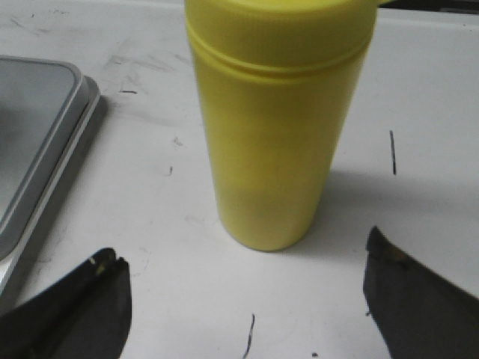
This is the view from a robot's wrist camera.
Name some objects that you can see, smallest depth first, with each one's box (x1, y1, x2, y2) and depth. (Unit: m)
1. yellow cup: [185, 0, 378, 251], 0.110 m
2. gray metal tray: [0, 57, 100, 259], 0.247 m

